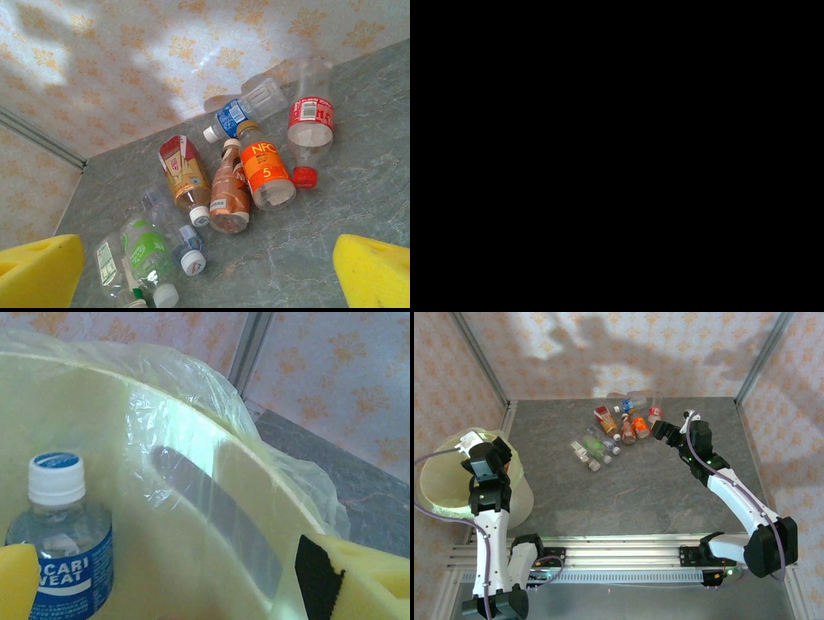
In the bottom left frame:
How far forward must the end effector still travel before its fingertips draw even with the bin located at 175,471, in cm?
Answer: Roughly 6 centimetres.
